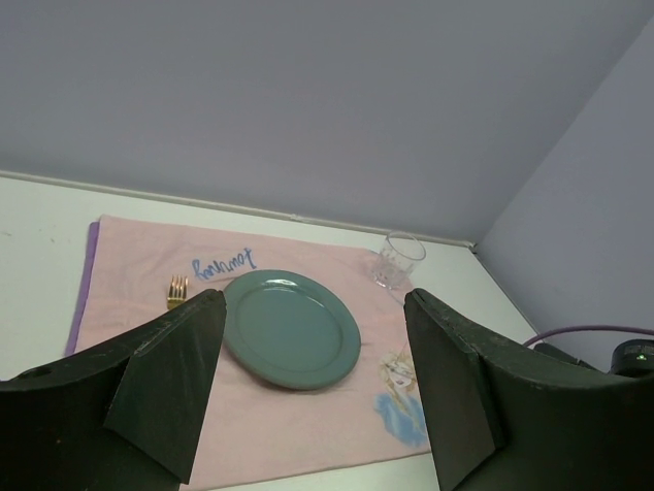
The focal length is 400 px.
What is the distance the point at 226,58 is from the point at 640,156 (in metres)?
0.803

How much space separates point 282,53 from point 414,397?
1.884 feet

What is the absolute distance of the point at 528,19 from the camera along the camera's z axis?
729 mm

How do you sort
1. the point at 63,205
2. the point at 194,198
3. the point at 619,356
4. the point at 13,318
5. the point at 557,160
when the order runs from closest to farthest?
1. the point at 619,356
2. the point at 13,318
3. the point at 63,205
4. the point at 194,198
5. the point at 557,160

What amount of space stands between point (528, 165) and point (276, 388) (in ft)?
2.680

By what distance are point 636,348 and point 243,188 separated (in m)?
0.658

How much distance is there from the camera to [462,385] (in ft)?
0.293

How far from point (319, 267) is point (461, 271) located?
0.393m

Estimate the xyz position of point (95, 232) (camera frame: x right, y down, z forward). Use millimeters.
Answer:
(-347, -19, 604)

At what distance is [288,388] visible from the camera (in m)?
0.518

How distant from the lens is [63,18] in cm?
54.5

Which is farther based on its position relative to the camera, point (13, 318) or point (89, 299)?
point (89, 299)

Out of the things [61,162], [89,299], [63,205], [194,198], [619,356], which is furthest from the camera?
[194,198]

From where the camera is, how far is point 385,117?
78.0cm

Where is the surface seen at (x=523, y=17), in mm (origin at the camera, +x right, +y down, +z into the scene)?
(355, -413, 724)

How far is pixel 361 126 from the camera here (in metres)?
0.779

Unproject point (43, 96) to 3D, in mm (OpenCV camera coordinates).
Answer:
(-420, -221, 599)

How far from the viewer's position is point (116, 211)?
661 mm

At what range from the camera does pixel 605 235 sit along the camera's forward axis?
83.0cm

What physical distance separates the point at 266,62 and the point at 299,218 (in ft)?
1.046

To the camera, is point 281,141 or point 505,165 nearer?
point 281,141

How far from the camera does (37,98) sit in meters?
0.598

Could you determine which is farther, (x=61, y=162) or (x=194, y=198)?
(x=194, y=198)
